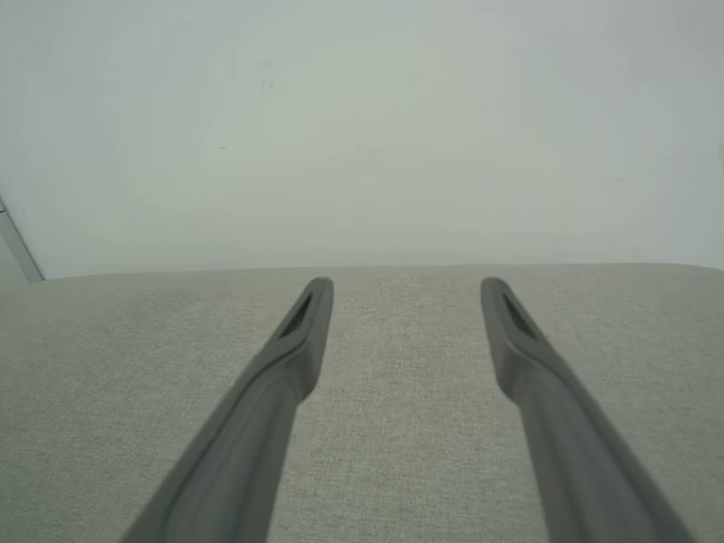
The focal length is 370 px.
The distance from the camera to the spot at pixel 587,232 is 58.4 cm.
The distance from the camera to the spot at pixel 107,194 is 76.7 cm.
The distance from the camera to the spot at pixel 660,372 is 26.3 cm.
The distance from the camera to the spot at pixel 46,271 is 90.0 cm.
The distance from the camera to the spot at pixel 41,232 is 85.1 cm.
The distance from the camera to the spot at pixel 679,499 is 18.4 cm.
